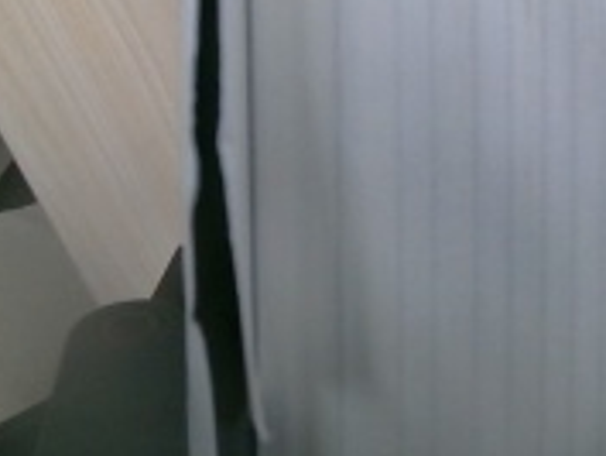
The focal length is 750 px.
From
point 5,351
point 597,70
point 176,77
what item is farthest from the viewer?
point 5,351

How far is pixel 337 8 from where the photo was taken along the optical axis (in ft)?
0.192

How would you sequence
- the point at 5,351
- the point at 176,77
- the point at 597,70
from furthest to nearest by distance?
the point at 5,351, the point at 176,77, the point at 597,70

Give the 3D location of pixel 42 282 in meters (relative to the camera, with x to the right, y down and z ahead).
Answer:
(-0.128, 0.026, 0.388)

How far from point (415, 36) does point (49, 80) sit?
0.804 ft

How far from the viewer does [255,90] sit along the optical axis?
0.200 ft

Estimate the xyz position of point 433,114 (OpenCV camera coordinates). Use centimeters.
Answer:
(1.1, -0.9, 5.9)

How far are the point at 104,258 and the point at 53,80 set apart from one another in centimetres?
6.8

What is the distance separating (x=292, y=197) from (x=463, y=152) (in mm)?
15

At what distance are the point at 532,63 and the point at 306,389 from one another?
33mm

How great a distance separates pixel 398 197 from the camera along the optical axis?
6.1cm

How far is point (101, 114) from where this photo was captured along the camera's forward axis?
0.278 metres

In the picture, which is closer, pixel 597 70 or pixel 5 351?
pixel 597 70

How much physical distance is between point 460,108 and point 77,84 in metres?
0.242

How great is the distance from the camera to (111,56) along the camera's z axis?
27.5cm

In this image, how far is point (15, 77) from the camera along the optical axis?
0.915 feet

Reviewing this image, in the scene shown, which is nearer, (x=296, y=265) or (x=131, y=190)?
(x=296, y=265)

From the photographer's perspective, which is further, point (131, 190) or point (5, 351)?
point (5, 351)

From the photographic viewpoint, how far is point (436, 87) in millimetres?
59

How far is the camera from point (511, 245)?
6.1 cm

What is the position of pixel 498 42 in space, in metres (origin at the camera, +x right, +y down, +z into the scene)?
(0.016, -0.015, 0.058)

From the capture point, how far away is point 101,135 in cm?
27.9

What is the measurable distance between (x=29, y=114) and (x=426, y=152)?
24.9cm
